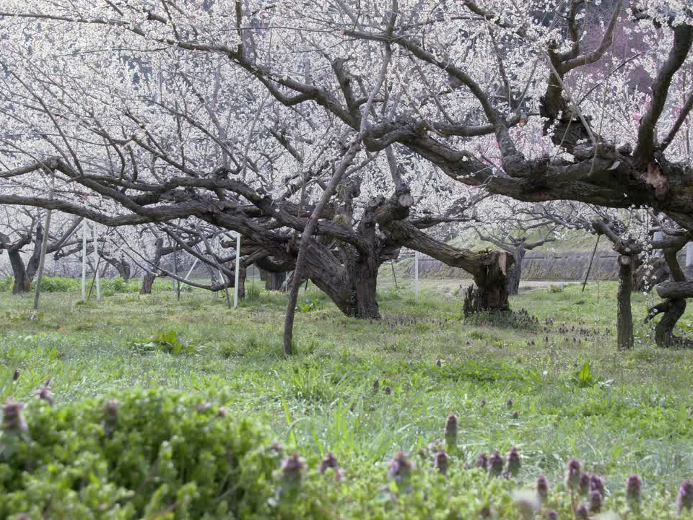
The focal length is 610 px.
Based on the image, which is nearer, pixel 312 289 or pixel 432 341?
pixel 432 341

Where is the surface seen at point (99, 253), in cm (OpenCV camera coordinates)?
(-843, -21, 2109)

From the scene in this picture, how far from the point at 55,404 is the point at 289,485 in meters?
1.15

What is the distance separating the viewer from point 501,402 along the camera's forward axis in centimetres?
432

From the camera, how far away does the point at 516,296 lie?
20188 millimetres

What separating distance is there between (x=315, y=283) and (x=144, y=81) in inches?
214

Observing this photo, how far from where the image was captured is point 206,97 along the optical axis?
11530mm

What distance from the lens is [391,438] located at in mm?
2704

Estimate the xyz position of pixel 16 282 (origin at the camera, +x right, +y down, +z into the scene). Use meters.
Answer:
(-9.96, 0.67, 18.65)

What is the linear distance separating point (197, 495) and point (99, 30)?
25.3 ft

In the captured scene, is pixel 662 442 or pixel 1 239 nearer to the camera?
pixel 662 442

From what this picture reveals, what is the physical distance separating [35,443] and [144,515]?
0.38 meters

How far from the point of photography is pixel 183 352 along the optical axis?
6648 millimetres

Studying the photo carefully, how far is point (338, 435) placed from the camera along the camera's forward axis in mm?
2661

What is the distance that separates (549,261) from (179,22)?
24.4m

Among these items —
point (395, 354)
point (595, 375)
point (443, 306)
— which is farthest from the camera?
point (443, 306)

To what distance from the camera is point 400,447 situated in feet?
8.79

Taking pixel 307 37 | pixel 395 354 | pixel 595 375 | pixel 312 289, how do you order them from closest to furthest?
pixel 595 375
pixel 395 354
pixel 307 37
pixel 312 289

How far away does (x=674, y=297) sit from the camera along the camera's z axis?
8.76 m

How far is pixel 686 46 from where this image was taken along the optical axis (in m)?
5.44

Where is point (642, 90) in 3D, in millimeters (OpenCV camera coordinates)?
(10058, -5744, 20761)

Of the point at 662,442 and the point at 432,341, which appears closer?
the point at 662,442

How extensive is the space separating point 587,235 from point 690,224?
21.3 m
